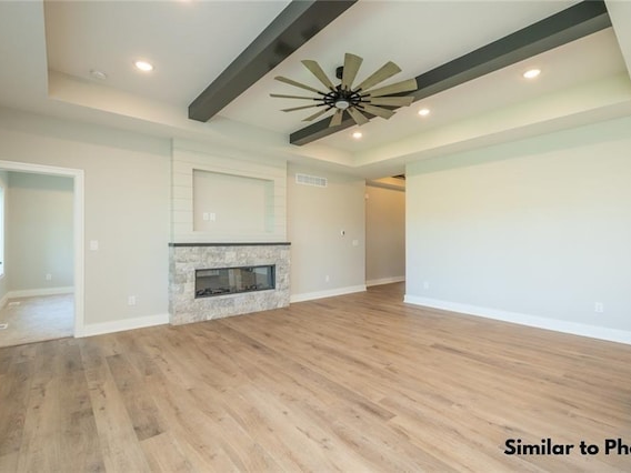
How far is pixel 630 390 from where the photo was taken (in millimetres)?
2525

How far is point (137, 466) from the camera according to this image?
5.84ft

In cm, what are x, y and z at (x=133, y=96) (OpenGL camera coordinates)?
(-221, 171, -397)

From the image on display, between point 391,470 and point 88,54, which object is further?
point 88,54

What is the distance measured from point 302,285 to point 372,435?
4420mm

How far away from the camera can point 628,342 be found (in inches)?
143

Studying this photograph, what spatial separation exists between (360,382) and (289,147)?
398 centimetres

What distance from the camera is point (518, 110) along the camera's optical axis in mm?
4001

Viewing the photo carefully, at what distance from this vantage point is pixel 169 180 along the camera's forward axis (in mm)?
4849

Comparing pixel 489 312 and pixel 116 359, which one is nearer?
pixel 116 359

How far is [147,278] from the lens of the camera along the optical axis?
15.3ft

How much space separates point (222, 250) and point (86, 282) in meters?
1.77

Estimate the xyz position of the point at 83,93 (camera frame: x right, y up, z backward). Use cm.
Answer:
(-258, 159, -366)

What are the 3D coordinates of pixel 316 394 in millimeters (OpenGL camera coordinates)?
(8, -1279, -2569)

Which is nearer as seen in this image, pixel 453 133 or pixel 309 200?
pixel 453 133

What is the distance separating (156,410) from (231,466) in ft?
3.02

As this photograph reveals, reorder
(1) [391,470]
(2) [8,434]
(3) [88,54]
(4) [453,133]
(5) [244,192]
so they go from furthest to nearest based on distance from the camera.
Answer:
(5) [244,192], (4) [453,133], (3) [88,54], (2) [8,434], (1) [391,470]

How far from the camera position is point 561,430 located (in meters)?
2.03

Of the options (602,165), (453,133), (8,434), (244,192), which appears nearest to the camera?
(8,434)

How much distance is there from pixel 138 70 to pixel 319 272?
4542 mm

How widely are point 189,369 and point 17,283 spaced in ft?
19.9

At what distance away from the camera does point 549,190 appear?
4.32 m

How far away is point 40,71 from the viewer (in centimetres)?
296
